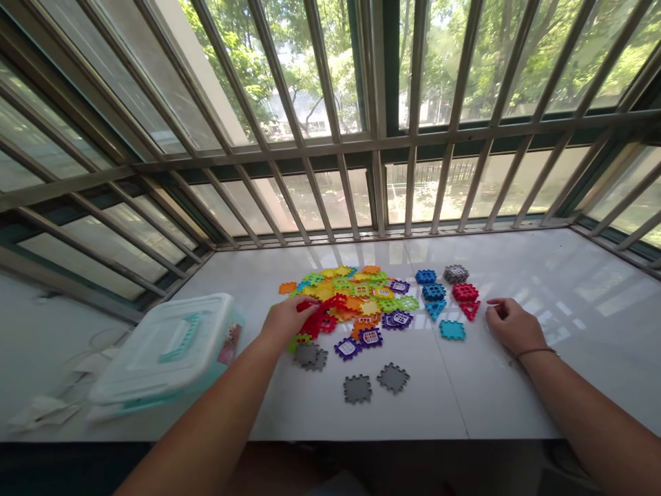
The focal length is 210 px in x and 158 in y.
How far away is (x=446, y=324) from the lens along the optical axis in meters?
0.462

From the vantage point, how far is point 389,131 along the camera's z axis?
56.7 centimetres

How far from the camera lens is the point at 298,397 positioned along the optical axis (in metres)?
0.417

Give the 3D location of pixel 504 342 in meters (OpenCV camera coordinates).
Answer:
(0.353, 0.256, 0.382)

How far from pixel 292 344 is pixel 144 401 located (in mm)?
245

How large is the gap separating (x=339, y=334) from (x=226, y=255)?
67.6cm

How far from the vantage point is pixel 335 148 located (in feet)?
1.873

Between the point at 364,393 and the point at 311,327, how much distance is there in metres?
0.209

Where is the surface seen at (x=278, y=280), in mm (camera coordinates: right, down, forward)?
(-214, 187, 950)

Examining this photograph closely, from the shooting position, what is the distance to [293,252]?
0.927 m

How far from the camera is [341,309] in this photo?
556mm

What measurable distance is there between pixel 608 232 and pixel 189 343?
1.242 m

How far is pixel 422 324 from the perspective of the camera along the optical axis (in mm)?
560

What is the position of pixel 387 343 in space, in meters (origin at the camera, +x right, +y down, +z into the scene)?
(0.130, 0.285, 0.461)

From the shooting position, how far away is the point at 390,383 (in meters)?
0.392

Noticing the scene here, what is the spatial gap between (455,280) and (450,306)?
0.342 feet

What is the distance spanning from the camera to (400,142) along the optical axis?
0.545 meters
